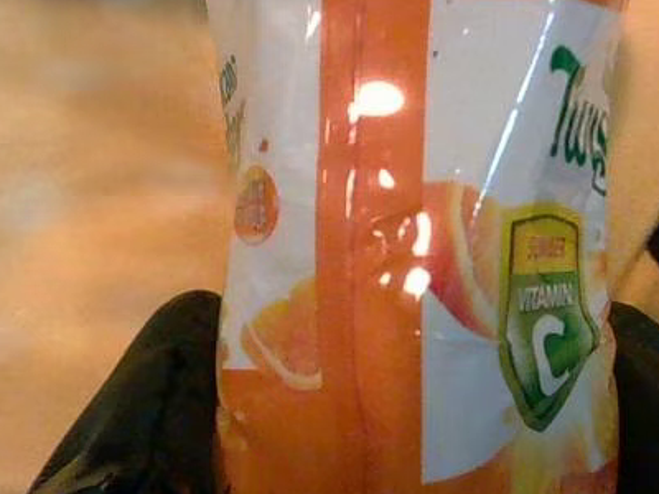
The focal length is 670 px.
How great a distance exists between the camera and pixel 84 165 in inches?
4.33

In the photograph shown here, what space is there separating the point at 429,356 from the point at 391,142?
0.83 inches

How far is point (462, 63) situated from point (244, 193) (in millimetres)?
26

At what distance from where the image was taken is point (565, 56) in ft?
0.222

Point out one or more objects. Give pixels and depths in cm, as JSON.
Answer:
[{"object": "orange bottle", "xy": [414, 209], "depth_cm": 6.4}]

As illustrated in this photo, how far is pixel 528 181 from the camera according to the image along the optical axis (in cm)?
6.6

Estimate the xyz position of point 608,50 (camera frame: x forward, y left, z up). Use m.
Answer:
(0.073, -0.031, 0.022)

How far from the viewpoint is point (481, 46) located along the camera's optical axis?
6.6cm

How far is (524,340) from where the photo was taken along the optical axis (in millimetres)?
65

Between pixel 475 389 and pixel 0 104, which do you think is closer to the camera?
pixel 475 389

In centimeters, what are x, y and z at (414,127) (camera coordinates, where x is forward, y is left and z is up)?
(6.5, -0.8, 1.2)

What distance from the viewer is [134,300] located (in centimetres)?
10.6

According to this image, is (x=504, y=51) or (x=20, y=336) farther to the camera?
(x=20, y=336)

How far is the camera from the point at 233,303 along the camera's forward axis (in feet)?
0.234

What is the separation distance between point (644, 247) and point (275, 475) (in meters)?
0.069

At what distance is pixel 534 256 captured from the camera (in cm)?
6.6
